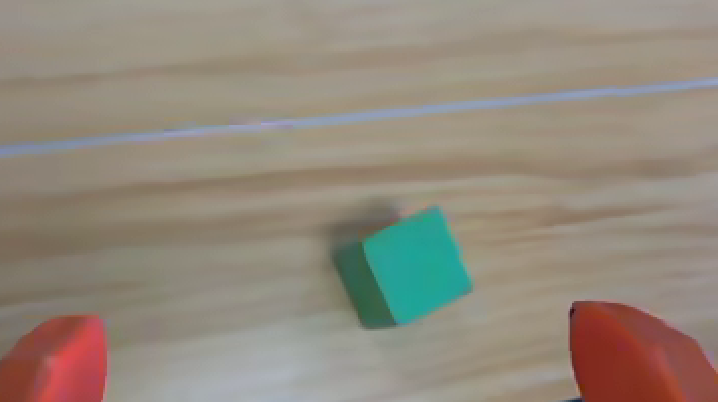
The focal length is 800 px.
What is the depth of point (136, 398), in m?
0.343
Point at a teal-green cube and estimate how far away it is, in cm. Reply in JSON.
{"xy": [403, 271], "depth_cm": 33.5}
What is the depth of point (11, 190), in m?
0.334
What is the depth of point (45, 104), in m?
0.339
